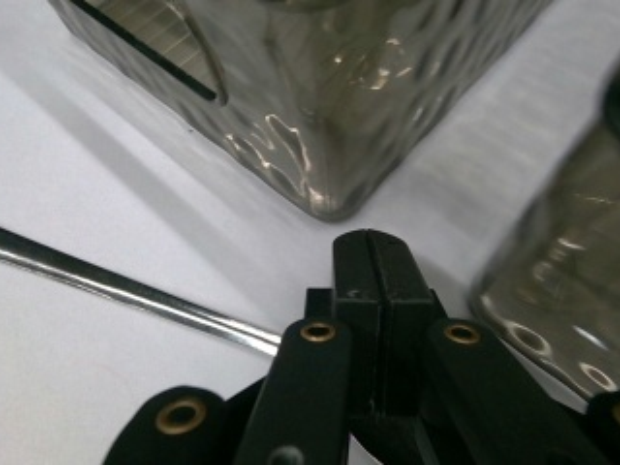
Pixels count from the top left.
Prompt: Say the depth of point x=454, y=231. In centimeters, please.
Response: In camera coordinates, point x=454, y=231 has a depth of 12.5 centimeters.

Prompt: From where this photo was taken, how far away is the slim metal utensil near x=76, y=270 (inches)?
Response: The slim metal utensil near x=76, y=270 has a depth from the camera of 5.1 inches.

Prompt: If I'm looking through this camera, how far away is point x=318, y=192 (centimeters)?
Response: Along the camera's viewing axis, point x=318, y=192 is 11.6 centimeters out.

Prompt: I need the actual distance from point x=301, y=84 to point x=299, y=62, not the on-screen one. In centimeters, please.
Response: The distance from point x=301, y=84 to point x=299, y=62 is 0.6 centimeters.

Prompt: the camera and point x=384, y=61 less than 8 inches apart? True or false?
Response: True

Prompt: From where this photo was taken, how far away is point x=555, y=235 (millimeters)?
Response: From the lens, point x=555, y=235 is about 69 millimeters away.

